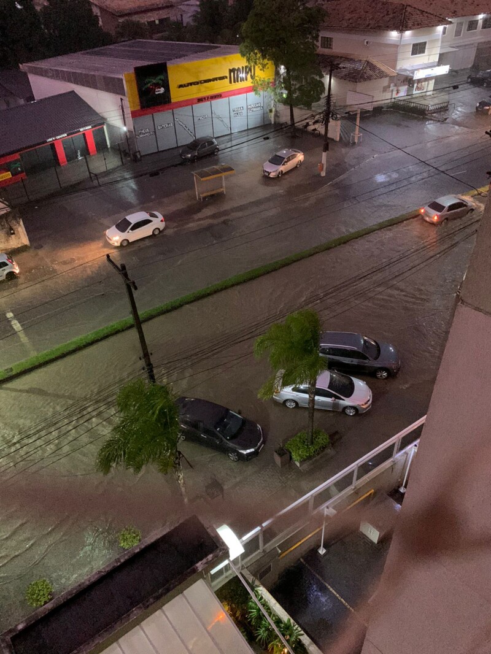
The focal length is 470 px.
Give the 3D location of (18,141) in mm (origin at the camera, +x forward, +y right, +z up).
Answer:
(25719, -12388, 10142)

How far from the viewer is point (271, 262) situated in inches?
780

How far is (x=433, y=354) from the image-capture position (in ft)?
51.0

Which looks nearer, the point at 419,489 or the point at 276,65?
the point at 419,489

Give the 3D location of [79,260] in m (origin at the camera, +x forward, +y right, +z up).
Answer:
(20.64, -7.28, 2.92)

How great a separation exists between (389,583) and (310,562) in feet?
27.5

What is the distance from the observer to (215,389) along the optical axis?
14672 millimetres

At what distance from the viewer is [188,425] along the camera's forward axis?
12.7m

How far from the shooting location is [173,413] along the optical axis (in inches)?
365

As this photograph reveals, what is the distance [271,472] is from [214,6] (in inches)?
1746

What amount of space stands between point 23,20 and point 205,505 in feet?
144

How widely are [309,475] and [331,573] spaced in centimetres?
234

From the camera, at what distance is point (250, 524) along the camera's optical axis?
11.1 metres

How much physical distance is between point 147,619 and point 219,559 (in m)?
1.18

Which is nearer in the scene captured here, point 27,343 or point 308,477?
point 308,477

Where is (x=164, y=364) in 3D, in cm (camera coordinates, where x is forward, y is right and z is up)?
(1562, -270, -123)

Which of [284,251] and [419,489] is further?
[284,251]

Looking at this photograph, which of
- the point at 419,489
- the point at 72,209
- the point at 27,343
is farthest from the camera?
the point at 72,209

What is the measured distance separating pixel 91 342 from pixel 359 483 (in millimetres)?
10353

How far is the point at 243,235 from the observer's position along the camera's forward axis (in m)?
21.8

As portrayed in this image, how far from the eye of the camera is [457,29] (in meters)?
39.0

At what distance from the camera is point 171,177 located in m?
27.4

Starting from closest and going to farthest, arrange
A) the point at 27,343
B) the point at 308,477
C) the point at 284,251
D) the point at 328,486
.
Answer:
the point at 328,486
the point at 308,477
the point at 27,343
the point at 284,251
